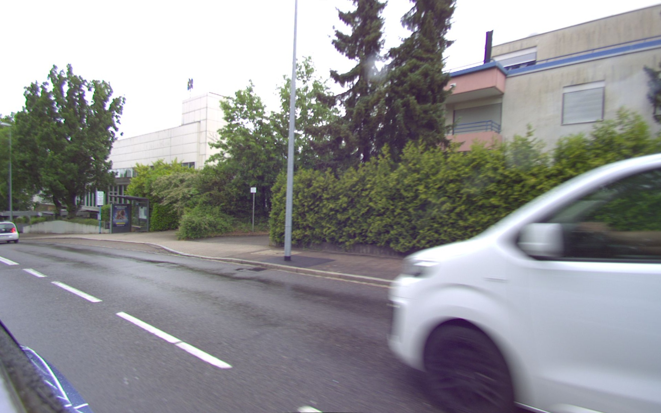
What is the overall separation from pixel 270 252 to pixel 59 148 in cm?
3087

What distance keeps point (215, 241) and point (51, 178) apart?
856 inches

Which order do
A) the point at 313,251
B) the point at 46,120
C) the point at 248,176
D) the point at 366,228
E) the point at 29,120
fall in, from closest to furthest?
the point at 366,228, the point at 313,251, the point at 248,176, the point at 29,120, the point at 46,120

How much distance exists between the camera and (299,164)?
21.6 metres

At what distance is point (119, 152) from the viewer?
53150 mm

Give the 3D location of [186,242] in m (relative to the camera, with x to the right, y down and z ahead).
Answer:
(-7.27, 1.89, 17.97)

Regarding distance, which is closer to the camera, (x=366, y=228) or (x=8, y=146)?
(x=366, y=228)

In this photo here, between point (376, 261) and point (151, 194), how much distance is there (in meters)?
17.9

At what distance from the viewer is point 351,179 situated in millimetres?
11740

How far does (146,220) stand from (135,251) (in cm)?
1260

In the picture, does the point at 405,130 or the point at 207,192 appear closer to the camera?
the point at 405,130

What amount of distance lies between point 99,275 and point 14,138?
31.8 m

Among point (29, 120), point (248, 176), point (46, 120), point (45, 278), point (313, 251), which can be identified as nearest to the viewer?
point (45, 278)

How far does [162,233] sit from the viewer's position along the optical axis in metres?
25.7

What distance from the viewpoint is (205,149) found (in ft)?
124

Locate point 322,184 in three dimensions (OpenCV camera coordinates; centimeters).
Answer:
(-9, -70, 1221)

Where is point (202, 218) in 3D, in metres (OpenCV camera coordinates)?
(-7.29, 0.73, 20.31)

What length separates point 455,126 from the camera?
42.4 ft

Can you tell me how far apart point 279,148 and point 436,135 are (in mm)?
14431

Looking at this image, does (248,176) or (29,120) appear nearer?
(248,176)

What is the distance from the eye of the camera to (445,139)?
1428 cm

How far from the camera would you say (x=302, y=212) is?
12857 mm

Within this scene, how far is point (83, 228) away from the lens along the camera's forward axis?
31511 millimetres
